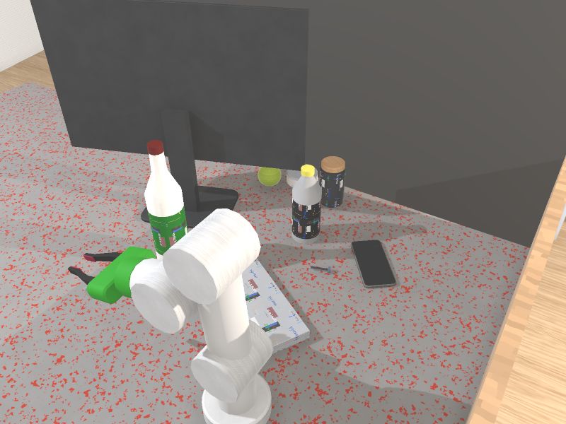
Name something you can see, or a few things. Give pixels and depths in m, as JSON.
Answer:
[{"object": "phone", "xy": [373, 264], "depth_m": 1.164}, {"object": "bottle", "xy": [163, 202], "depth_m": 1.051}]

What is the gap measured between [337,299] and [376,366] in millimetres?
176

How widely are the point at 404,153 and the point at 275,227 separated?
1.695 feet

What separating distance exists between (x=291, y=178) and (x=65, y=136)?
2.500ft

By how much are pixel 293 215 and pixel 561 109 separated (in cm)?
69.9

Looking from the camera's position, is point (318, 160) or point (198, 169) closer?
point (198, 169)

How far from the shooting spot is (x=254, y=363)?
784 millimetres

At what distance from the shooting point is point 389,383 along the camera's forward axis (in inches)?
36.70

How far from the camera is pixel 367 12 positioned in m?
1.390

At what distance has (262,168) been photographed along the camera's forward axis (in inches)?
54.89

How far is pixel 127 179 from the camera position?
1449 millimetres

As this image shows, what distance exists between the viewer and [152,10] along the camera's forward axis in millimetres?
1047

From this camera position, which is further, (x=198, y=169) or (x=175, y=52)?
(x=198, y=169)

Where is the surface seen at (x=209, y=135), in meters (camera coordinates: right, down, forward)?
(-0.170, -0.177, 1.201)

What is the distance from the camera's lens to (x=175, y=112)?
3.806 feet

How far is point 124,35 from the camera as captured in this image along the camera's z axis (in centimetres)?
109.3

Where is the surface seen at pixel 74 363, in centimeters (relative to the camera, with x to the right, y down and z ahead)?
(-38.6, 28.1, 96.7)

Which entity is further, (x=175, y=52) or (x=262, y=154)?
(x=262, y=154)
